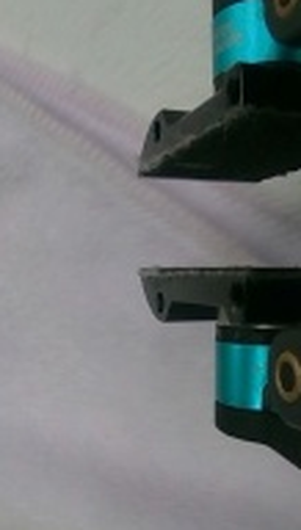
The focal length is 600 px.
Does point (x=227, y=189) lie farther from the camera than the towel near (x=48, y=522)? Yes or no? No.
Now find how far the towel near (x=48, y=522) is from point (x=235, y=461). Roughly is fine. About 7 cm.
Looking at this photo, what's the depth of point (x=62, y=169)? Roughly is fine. About 16 cm.
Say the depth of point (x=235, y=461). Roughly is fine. About 14 cm.
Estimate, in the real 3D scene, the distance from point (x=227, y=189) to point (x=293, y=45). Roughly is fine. About 6 cm.
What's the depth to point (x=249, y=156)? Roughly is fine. About 9 cm.
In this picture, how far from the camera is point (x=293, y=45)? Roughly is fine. About 7 cm.
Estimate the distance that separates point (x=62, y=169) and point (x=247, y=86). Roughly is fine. About 10 cm.
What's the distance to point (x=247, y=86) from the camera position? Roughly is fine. About 7 cm.
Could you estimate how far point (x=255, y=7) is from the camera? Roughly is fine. About 8 cm.
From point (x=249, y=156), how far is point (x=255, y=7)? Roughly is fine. About 2 cm.
